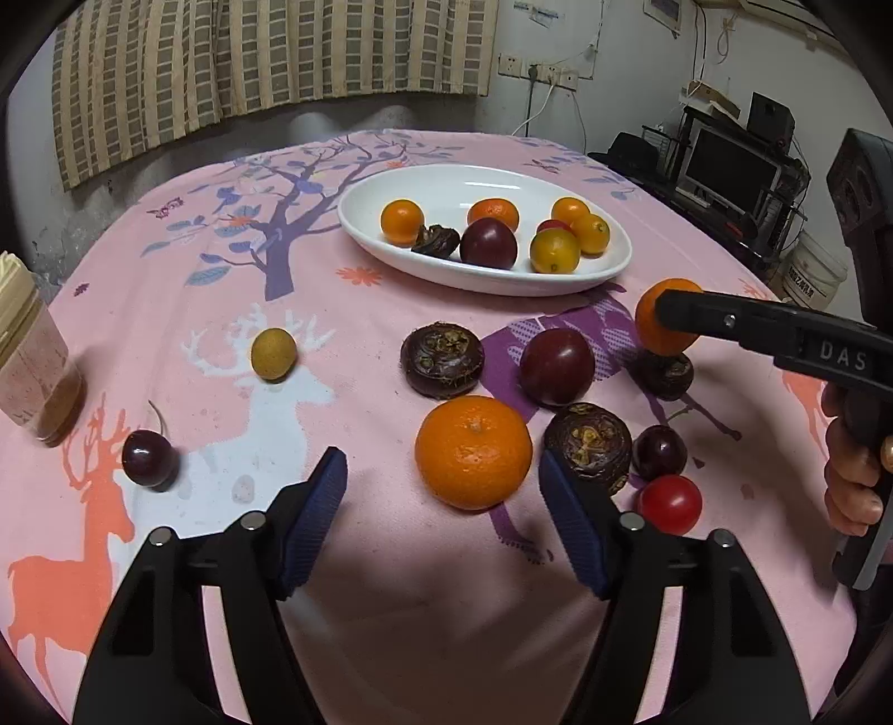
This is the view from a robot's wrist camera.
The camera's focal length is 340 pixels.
I'm curious how wide the orange fruit seen at <473, 444> is. about 0.043 meters
How far is the wrinkled dark fruit seen at <441, 358> located from the orange fruit seen at <473, 444>? about 0.058 meters
Please tell me the depth of the orange fruit seen at <473, 444> as seen from the camera. about 0.117 meters
How far does the white oval plate seen at <445, 189> sit from the small yellow fruit seen at <274, 351>? about 0.273 meters
